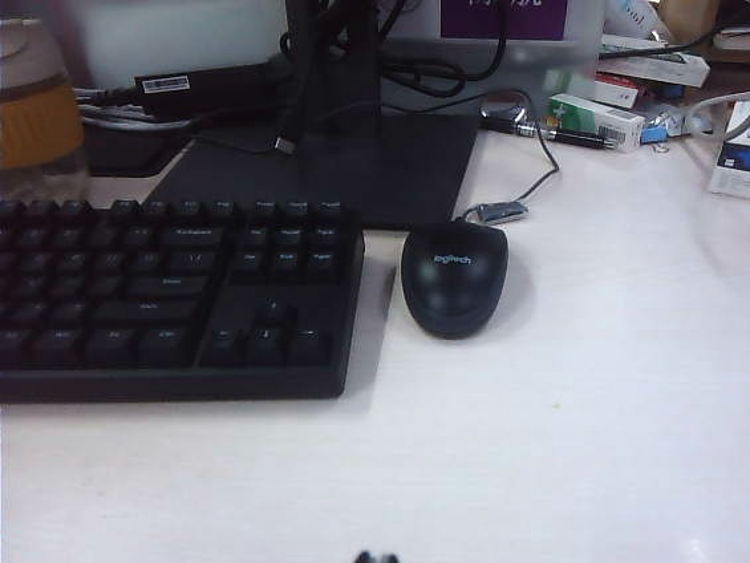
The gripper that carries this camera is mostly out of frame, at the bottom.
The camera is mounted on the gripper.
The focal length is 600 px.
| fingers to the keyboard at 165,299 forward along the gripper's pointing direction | 20.3 centimeters |
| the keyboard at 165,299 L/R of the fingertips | Left |
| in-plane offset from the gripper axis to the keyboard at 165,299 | Left: 12.8 centimeters, then down: 5.8 centimeters |
